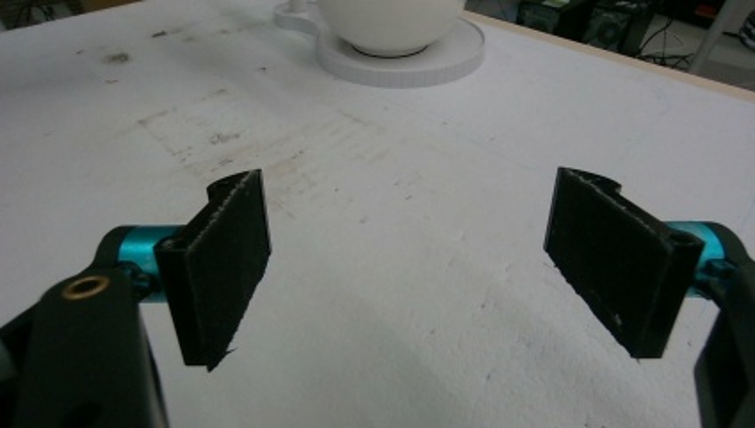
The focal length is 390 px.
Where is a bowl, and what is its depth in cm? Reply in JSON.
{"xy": [389, 29], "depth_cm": 30.8}
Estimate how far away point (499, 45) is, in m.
0.393
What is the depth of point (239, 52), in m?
0.395
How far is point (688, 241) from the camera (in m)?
0.070
